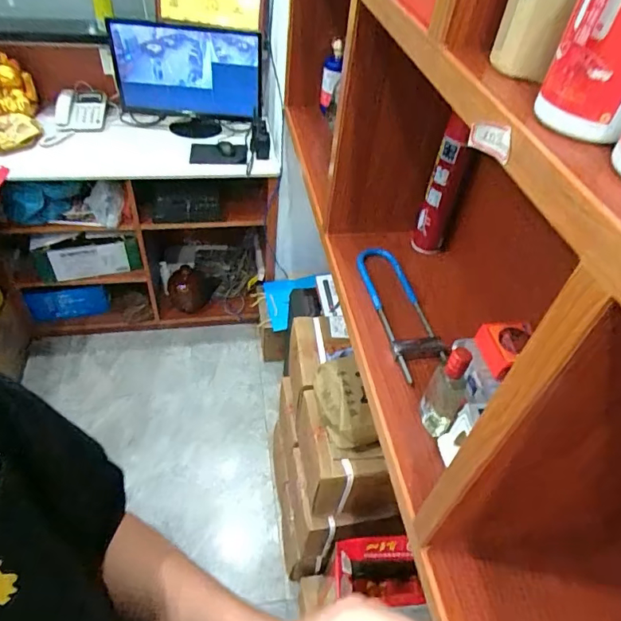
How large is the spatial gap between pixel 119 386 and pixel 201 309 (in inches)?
19.02

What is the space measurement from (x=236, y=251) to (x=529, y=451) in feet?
6.77

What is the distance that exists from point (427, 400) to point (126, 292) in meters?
1.64

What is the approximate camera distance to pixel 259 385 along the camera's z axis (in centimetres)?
202.3

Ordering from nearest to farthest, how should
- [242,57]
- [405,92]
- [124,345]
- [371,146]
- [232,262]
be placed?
1. [405,92]
2. [371,146]
3. [242,57]
4. [124,345]
5. [232,262]

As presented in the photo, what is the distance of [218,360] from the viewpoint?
2087mm

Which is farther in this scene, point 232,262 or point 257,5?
point 232,262

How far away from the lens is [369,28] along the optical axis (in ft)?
2.46

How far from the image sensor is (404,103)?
85.1 centimetres

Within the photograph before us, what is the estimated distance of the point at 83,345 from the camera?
2087 mm

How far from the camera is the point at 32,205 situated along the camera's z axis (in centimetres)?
161.6

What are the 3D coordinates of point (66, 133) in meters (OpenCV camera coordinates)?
(-0.872, -0.633, 1.714)

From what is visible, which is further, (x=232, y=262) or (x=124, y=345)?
(x=232, y=262)

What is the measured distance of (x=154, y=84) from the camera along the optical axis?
169.0 centimetres

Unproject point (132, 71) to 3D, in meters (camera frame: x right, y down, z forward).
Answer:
(-0.613, -0.824, 1.653)

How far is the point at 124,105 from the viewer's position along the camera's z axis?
179.2cm

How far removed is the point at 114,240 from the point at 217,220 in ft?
1.32

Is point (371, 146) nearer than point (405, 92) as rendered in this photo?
No

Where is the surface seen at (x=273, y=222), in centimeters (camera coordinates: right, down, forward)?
(-13.9, -33.0, 180.2)

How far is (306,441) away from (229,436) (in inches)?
31.55

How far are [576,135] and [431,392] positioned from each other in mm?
457

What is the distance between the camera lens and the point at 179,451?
1809mm

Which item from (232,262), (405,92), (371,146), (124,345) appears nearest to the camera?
(405,92)
